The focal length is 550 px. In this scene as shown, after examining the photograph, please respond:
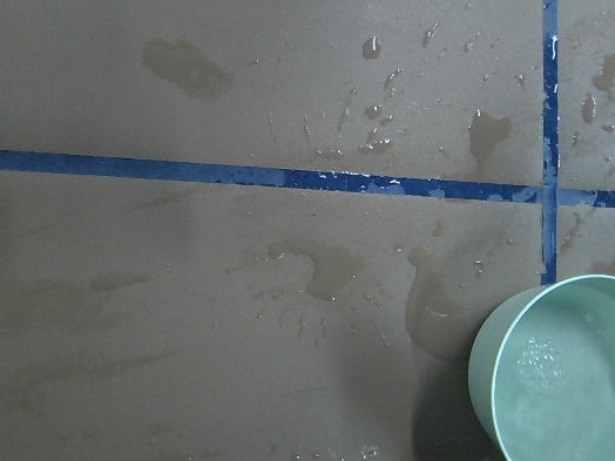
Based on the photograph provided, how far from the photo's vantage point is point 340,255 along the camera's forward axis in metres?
0.301

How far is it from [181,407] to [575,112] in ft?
0.941

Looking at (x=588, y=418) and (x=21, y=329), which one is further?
(x=588, y=418)

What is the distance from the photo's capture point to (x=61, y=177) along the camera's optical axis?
0.269 metres

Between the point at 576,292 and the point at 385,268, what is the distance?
0.107 meters

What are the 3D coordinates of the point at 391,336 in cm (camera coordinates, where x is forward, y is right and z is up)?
(30.7, 4.7, -5.9)

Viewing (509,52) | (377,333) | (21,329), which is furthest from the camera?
(509,52)

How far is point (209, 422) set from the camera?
28.4 cm

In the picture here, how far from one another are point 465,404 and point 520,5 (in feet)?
0.782

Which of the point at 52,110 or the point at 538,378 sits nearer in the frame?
the point at 52,110

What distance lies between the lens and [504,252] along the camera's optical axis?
1.063 ft

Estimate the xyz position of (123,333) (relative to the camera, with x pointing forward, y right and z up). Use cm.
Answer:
(27.5, -9.3, -5.2)

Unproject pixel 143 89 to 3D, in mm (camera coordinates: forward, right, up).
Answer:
(278, -84, 73)

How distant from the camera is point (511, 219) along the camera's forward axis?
1.068 ft

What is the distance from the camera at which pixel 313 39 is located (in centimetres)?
30.0

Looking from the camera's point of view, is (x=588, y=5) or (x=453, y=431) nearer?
(x=453, y=431)

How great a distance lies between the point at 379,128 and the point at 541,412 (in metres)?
0.187

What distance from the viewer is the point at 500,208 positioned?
32.4cm

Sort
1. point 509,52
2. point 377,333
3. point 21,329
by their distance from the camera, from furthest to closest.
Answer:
1. point 509,52
2. point 377,333
3. point 21,329

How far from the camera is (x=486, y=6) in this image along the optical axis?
324 millimetres

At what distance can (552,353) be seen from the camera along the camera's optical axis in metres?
0.321

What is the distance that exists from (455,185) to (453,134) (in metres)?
0.030

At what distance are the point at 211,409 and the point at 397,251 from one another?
132 mm
